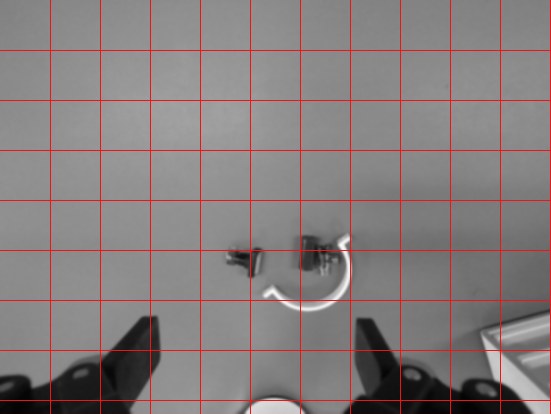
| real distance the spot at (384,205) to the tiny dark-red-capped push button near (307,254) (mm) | 165 |
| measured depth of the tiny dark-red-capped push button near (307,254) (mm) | 608 |
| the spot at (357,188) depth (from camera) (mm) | 604 |
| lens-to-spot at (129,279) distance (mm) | 662 |
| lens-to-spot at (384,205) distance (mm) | 607 |
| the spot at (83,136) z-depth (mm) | 611 |
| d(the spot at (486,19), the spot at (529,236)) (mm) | 384 |
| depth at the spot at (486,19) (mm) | 540 |
